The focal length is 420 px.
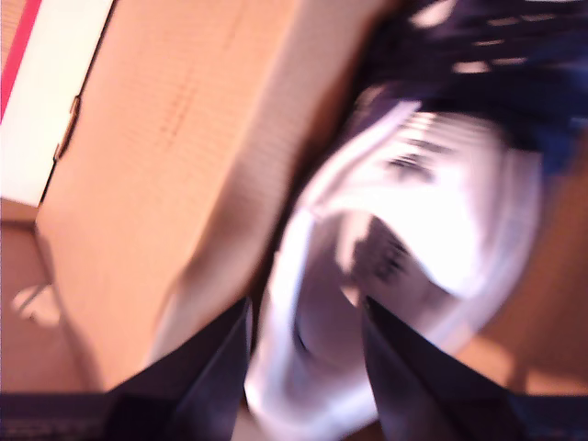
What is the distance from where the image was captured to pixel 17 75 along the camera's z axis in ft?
0.850

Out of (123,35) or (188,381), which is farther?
(123,35)

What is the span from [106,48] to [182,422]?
0.245 m

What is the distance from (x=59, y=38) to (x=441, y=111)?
0.810ft

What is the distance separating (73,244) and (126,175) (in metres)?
0.057

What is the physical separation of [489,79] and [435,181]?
0.116 feet

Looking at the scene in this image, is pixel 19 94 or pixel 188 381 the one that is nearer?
pixel 188 381

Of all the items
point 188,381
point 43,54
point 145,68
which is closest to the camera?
point 188,381

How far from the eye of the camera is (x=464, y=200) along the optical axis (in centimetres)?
13.3

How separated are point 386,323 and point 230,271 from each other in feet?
0.195

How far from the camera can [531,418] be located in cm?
5.3

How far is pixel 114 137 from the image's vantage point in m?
0.206

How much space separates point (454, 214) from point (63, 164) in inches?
9.47

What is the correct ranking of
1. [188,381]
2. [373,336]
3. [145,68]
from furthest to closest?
[145,68]
[373,336]
[188,381]

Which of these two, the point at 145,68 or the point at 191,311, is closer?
the point at 191,311

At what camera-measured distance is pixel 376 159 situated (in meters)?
0.140

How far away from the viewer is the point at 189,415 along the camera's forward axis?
3.13 inches

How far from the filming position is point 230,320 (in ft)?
0.367

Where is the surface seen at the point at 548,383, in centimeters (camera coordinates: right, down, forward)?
(11.0, 7.2, 18.4)

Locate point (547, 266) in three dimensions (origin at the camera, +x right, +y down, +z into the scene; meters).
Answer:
(0.111, 0.021, 0.189)

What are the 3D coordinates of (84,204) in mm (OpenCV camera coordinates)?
(-110, -8, 215)

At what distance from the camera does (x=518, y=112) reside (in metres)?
0.130

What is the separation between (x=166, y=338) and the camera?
5.45 inches
